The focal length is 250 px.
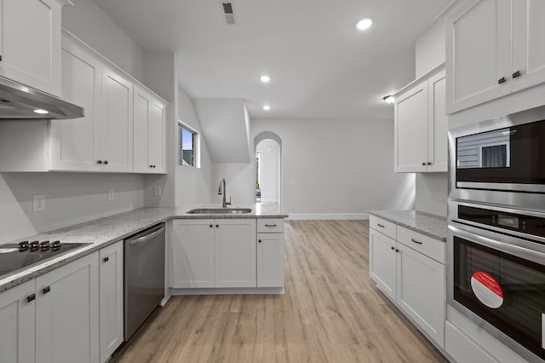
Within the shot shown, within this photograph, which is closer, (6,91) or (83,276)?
(6,91)

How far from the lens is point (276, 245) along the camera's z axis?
2754 millimetres

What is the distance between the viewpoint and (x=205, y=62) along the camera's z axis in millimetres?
3680

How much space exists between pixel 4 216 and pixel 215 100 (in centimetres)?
448

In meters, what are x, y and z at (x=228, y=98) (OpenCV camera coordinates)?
(-0.94, -1.78, 5.44)

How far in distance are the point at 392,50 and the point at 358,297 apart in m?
3.07

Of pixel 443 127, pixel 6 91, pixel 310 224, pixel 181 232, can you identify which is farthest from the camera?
pixel 310 224

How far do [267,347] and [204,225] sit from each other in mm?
1300

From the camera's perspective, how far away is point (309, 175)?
738cm

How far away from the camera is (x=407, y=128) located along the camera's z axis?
267cm

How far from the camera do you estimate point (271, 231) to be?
2.74m

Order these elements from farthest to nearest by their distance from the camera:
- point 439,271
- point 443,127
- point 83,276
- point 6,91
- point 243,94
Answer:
point 243,94 → point 443,127 → point 439,271 → point 83,276 → point 6,91

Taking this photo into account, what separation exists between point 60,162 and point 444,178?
10.5 ft

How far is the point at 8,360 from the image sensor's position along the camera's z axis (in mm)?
1025

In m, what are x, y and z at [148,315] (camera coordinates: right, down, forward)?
(-1.08, 1.17, 2.22)

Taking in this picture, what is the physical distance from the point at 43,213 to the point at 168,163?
5.24ft

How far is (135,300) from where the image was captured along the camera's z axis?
200cm

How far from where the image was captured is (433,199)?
2682 mm

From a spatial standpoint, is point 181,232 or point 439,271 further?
point 181,232

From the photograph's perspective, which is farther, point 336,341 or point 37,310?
point 336,341

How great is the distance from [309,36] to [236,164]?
15.5ft

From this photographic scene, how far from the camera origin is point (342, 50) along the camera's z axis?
10.8 ft

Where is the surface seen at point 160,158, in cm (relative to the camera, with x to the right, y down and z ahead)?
(-137, -28, 311)
